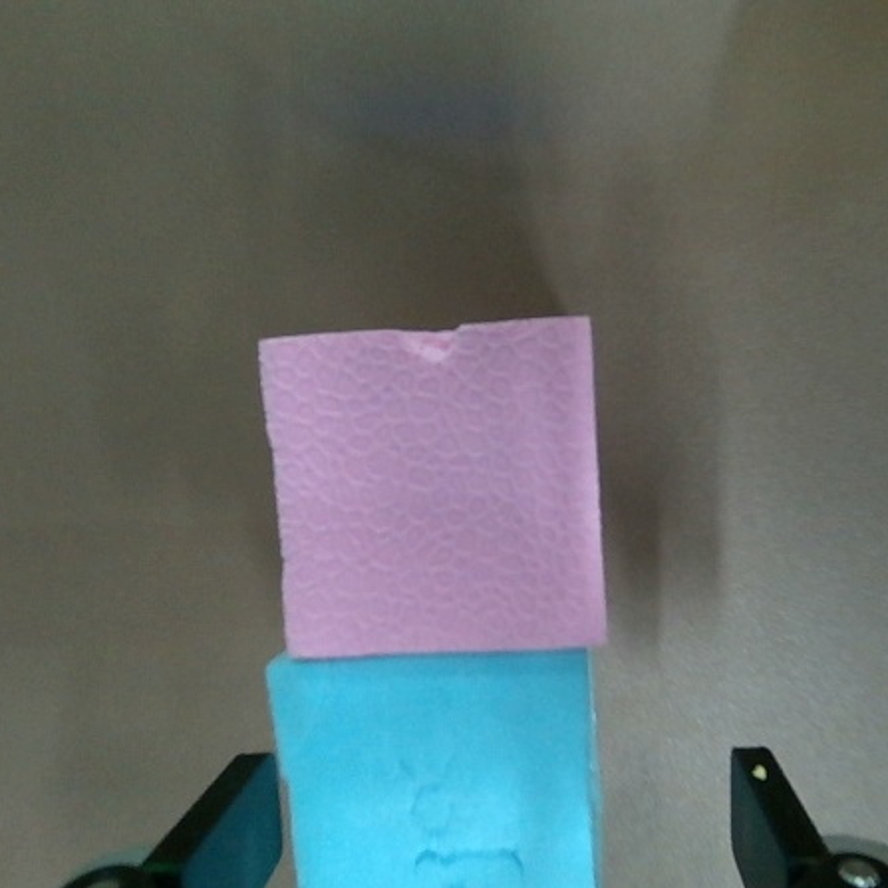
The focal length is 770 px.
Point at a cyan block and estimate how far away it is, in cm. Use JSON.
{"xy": [440, 773], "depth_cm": 14.3}
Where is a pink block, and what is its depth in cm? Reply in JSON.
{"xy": [436, 451], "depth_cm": 13.9}
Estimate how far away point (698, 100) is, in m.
0.192
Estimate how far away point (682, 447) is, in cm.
19.8
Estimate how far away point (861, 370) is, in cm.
19.6
